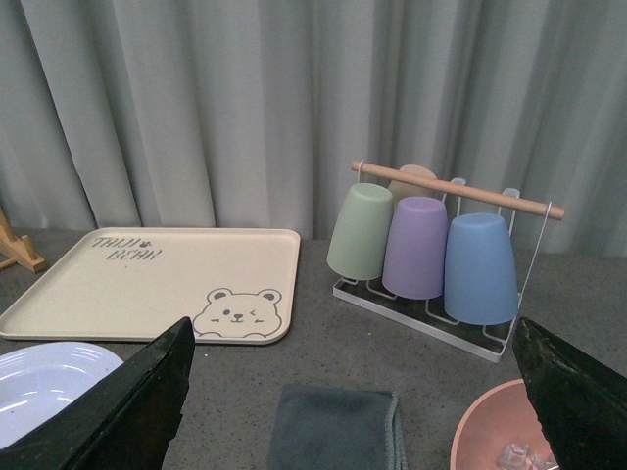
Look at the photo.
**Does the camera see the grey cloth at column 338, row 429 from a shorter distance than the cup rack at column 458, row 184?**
Yes.

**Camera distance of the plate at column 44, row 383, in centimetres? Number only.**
41.8

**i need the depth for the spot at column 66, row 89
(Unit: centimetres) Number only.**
57.2

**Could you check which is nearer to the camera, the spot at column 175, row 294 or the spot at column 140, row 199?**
spot at column 175, row 294

